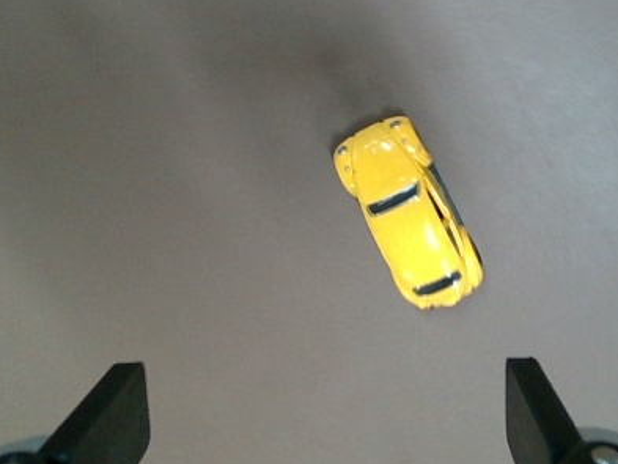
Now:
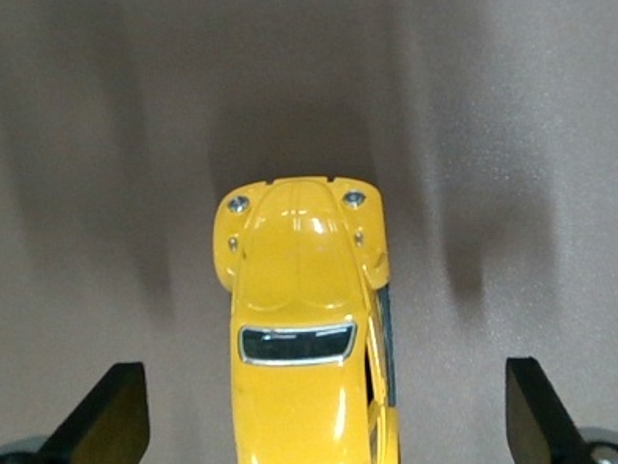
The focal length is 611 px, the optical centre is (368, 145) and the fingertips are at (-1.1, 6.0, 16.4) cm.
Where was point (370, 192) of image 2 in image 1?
[402, 119]
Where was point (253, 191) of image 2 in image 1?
[347, 142]
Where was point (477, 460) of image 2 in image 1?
[523, 244]
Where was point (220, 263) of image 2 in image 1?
[345, 182]
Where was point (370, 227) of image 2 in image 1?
[408, 134]
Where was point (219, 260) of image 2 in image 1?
[344, 181]
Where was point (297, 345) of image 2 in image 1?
[394, 201]
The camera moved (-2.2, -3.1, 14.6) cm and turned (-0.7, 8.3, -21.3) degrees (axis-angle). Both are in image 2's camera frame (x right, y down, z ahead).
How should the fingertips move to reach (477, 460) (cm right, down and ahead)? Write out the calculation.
In image 1: (523, 244)
Lens distortion: small
Without the rotation = (523, 244) rotated by (0.7, -8.3, 21.3) degrees = (390, 267)
Disparity in y = 267 - 460 = -193 px
Pixels from centre = 267 - 145 = 122 px
Depth = (focal length × move down - pixels from centre × move ahead) / disparity = (611 × (-3.1) - 122 × 14.6) / (-193) = (-1894.1 - 1781.2) / (-193) = -3675.3 / (-193) = 19.0 cm
Right of the camera = (x - centre x) × depth / focal length = (477 - 368) × 19.0 / 611 = 3.4 cm
Down from the camera = (y - centre y) × depth / focal length = (460 - 145) × 19.0 / 611 = 9.8 cm
From the fingertips = (right, down, depth) - fingertips = (3.4, 9.8, 19.0) - (-1.1, 6.0, 16.4) = (4.5, 3.8, 2.6) cm
Between the fingers? no
